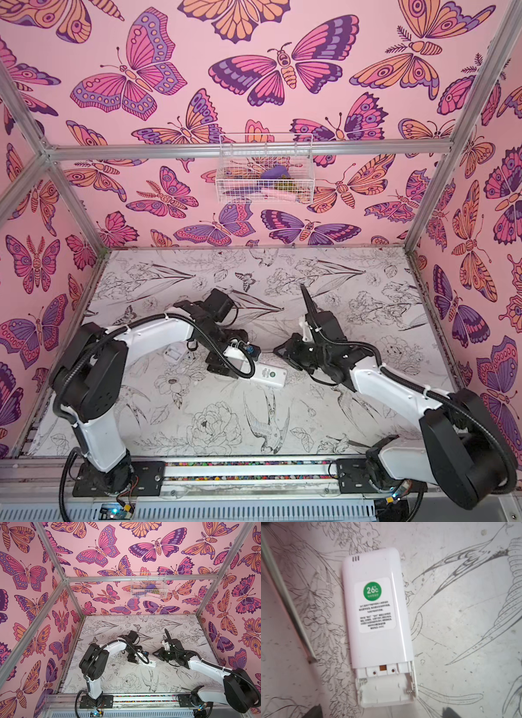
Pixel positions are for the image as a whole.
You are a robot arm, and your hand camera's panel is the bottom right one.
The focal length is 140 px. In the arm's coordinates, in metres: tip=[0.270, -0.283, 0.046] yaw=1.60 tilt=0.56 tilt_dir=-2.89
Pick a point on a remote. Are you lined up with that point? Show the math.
Remote: pixel (377, 616)
Where the gripper would land: (385, 697)
Offset right in the picture ≈ -0.005 m
Offset up in the picture ≈ 0.067 m
Picture right, in the arm's axes = (cos(yaw), sin(yaw)) = (cos(1.60), sin(1.60)) = (-0.029, 1.000)
Picture up, in the arm's axes = (-sin(yaw), cos(yaw)) = (-1.000, -0.029)
Move = offset right × picture right + offset up × picture up = -0.005 × (-0.029, 1.000) + 0.067 × (-1.000, -0.029) = (-0.067, -0.007) m
Target = tip + move = (0.270, -0.283) + (-0.067, -0.007) = (0.203, -0.290) m
Distance to move = √((-0.067)² + (-0.007)²) = 0.067 m
Lined up (within 0.02 m)? 0.067 ≥ 0.02, so no
